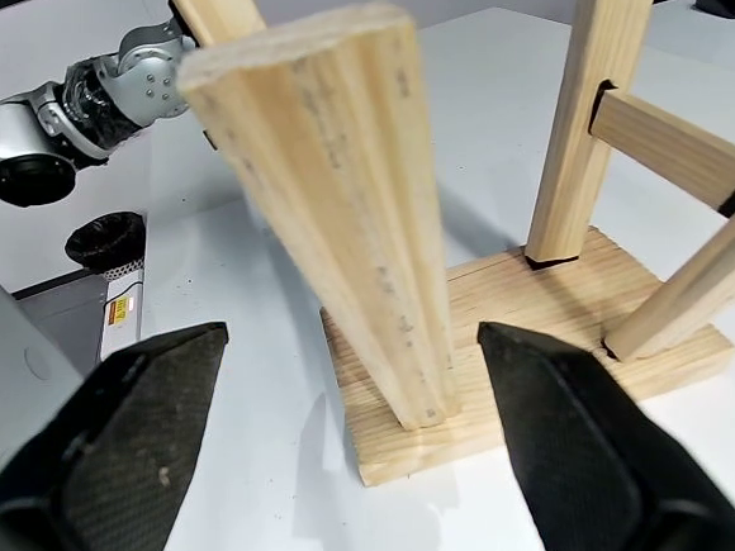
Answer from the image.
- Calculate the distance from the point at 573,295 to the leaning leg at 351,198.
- About 24.9 centimeters.
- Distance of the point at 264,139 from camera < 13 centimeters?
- Yes.
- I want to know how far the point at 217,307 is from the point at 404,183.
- About 32.7 centimeters.
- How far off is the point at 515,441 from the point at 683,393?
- About 22.7 centimeters.
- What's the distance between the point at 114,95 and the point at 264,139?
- About 34.0 centimeters.
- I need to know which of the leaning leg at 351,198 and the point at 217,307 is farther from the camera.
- The point at 217,307.
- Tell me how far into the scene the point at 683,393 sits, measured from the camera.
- About 23.4 centimeters.
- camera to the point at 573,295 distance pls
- About 27.1 centimeters.
